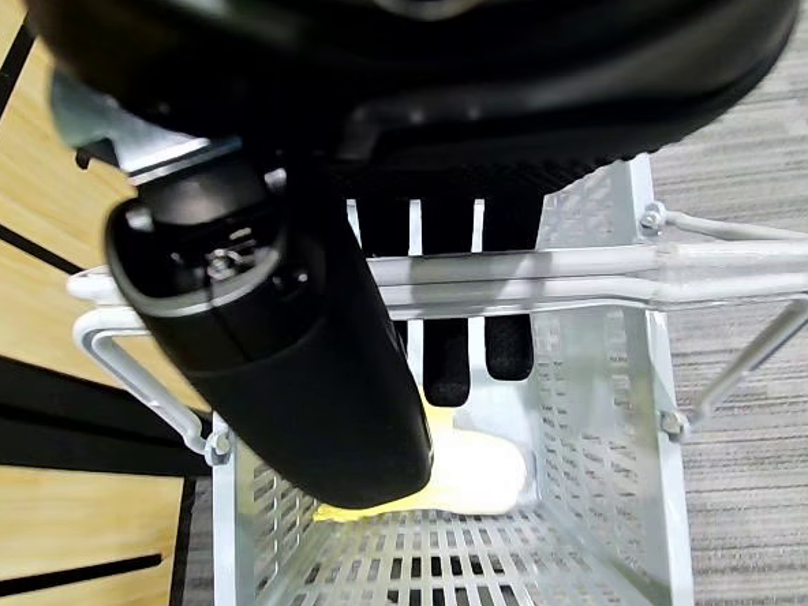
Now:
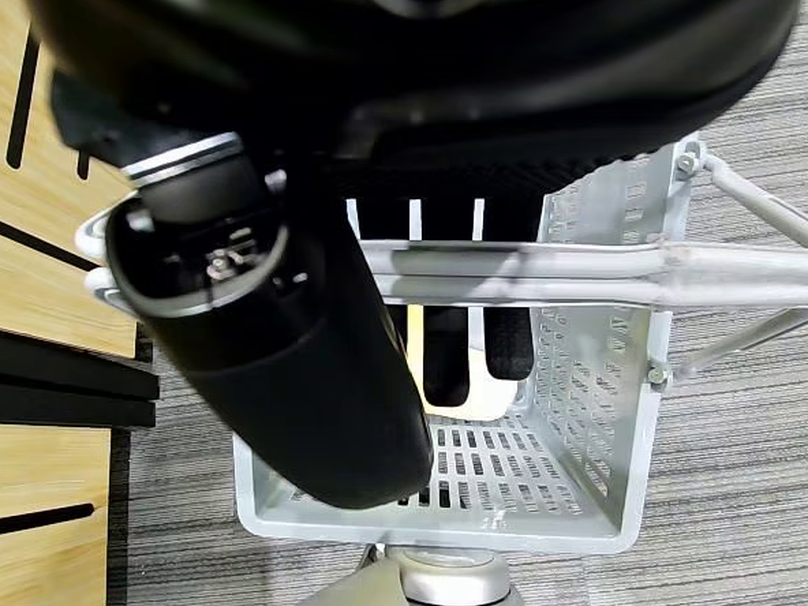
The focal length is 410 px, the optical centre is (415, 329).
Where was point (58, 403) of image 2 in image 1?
[146, 454]
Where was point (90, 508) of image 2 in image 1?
[159, 558]
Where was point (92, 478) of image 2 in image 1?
[163, 528]
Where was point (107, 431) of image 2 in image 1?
[180, 481]
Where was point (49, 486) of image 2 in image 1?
[130, 535]
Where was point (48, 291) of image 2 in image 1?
[150, 349]
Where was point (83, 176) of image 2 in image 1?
hidden
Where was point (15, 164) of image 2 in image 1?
hidden
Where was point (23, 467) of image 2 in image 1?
[111, 515]
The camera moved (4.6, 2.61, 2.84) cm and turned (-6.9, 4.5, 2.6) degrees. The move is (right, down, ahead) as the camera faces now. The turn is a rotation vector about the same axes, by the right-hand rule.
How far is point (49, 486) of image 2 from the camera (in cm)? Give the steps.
Same point in image 1: (130, 535)
Lens distortion: small
Without the rotation = (130, 535) rotated by (6.9, -4.5, -2.6) degrees = (106, 499)
Shift in x = 106 − 49 = 57 px
Pixels from centre = 106 − 415 = -309 px
Depth = (focal length × move right − pixels from centre × move ahead) ÷ shift = (410 × 4.6 − (-309) × 2.84) ÷ 57 = (1886 − (-877.56)) ÷ 57 = 2763.56 ÷ 57 = 48.5 cm
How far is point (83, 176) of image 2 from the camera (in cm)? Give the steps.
Same point in image 1: hidden, so can't triangulate
Depth ≈ 58.1 cm
